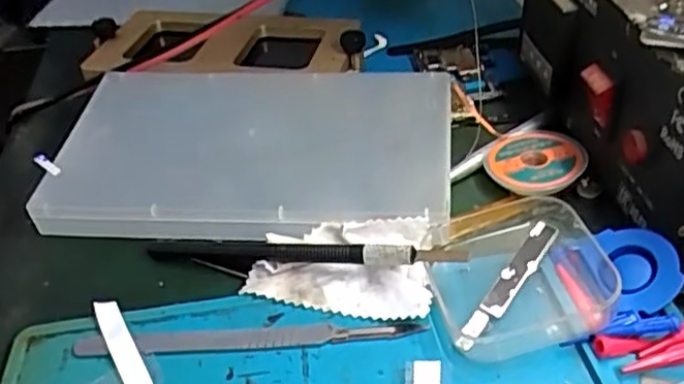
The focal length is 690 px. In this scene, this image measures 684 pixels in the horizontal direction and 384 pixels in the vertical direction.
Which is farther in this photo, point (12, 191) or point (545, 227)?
point (12, 191)

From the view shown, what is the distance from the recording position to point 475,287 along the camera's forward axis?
10.34 inches

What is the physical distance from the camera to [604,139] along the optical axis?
0.289 meters

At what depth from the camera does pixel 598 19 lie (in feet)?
0.916

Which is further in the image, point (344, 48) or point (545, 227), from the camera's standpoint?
point (344, 48)

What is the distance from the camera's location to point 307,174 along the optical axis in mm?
309

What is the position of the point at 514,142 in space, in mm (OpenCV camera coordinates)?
(81, -23, 324)

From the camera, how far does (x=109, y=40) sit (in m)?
0.419

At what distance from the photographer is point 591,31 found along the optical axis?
0.285m

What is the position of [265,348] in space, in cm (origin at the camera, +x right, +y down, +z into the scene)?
(-2.8, 5.8, 25.3)

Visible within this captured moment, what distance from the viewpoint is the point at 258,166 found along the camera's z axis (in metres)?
0.311

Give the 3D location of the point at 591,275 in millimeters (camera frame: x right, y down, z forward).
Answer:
(94, 31, 258)

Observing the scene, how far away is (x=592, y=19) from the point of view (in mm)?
284

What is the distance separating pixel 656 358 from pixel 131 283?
8.00 inches

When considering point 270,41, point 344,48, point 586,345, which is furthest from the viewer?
point 270,41

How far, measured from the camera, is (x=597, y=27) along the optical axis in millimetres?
280

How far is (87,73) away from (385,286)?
0.752 ft

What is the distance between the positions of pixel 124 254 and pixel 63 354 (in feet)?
0.190

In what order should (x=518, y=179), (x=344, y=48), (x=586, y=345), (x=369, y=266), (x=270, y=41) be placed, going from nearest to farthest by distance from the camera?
(x=586, y=345)
(x=369, y=266)
(x=518, y=179)
(x=344, y=48)
(x=270, y=41)

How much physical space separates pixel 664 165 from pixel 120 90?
0.260 metres

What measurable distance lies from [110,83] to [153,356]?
168 millimetres

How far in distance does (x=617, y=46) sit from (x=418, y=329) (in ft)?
0.444

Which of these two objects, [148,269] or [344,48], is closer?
[148,269]
